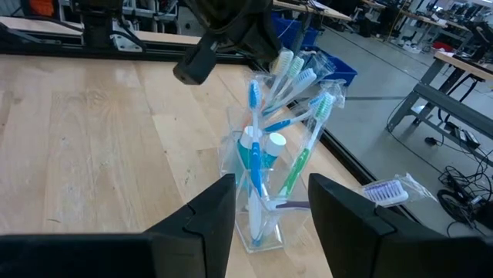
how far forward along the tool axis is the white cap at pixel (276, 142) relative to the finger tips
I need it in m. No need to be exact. Approximately 0.18 metres.
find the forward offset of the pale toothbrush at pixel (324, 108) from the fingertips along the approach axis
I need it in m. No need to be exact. The pale toothbrush at pixel (324, 108) is 0.17 metres ahead.
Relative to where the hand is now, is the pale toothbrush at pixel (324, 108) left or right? Right.
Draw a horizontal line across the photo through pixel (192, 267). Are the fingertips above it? Yes.
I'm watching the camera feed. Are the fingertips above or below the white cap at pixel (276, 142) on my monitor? In the photo, the fingertips are below the white cap at pixel (276, 142).
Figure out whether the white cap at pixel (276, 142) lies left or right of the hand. Right, I think.
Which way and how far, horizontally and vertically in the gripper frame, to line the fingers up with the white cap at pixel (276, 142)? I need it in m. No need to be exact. The sideways and vertical offset from the gripper's axis to the white cap at pixel (276, 142) is 0.02 metres right and 0.05 metres down.
